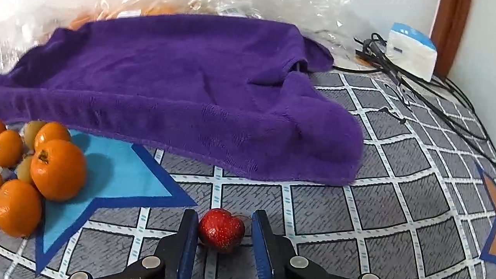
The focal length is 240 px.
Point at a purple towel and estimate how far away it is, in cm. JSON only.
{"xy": [221, 90], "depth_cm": 20.5}
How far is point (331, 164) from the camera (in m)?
0.139
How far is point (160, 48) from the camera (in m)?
0.276
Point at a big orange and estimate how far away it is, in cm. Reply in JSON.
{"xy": [59, 164], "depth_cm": 12.1}
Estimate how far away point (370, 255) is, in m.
0.110
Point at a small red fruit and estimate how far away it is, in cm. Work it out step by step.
Position in the image: (221, 231)
Endpoints: (201, 218), (239, 243)
Size in pixels = √((239 - 201)² + (243 - 218)²) = 45 px
Physical size ≈ 2.2 cm
Depth = focal length × physical size / size in pixels = 240 × 2.2 / 45 = 11.7 cm
